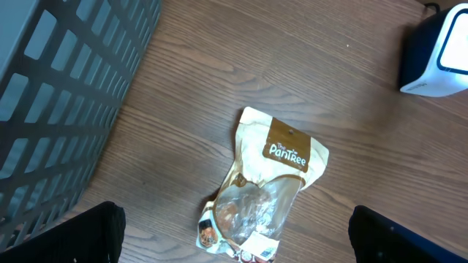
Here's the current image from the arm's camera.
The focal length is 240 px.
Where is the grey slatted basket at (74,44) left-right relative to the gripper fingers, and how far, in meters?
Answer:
left: 0.110 meters
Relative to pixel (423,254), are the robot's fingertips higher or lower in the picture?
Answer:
higher
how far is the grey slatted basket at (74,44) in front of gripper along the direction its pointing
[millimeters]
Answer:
approx. 101 millimeters
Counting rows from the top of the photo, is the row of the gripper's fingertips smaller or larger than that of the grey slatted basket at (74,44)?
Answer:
larger
